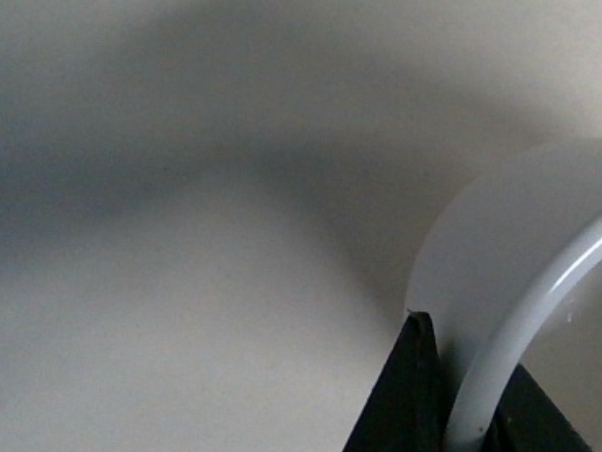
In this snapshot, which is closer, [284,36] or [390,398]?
[390,398]

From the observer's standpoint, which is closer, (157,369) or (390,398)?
(390,398)

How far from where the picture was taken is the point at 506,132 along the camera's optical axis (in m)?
0.17

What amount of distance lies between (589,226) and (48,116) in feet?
0.51

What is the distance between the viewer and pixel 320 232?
0.18 metres

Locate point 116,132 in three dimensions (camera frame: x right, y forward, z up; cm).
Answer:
(-4.9, 18.2, 2.5)

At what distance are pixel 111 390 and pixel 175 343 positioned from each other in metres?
0.02

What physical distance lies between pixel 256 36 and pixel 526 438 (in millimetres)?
137

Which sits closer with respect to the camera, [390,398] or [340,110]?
[390,398]

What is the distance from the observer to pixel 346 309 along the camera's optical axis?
179mm

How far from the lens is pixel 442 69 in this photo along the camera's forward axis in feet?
0.57

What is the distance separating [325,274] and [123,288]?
55 millimetres

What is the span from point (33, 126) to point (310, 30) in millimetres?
79

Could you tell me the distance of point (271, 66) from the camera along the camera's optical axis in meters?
0.18

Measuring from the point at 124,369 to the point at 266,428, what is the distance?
4.2 cm

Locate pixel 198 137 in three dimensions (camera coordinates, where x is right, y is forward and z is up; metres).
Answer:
(-0.027, 0.180, 0.024)

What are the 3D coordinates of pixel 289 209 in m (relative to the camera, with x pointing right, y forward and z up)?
(-0.003, 0.178, 0.005)

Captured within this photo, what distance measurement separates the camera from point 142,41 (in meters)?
0.18

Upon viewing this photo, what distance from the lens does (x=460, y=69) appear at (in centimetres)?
17.4

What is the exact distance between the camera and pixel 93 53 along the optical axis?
18.1 cm

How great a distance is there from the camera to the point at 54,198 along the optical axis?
18.6cm
